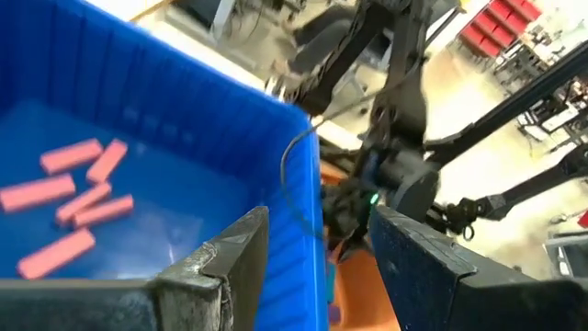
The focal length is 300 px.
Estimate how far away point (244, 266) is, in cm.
7.2
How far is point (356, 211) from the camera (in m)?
0.381
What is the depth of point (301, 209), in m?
0.389
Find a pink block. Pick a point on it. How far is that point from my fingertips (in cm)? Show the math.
Where the fingertips would meet: pixel (323, 220), depth: about 11.0 cm
Pink block: pixel (56, 254), depth: about 36.0 cm
Forward = object depth - fingertip depth = 36.0 - 11.0 = 25.0 cm
Right of the fingertips: about -30.3 cm
Down from the fingertips: about 8.6 cm
Total distance = sqrt(forward^2 + right^2 + down^2) = sqrt(25.0^2 + (-30.3)^2 + 8.6^2) = 40.2 cm
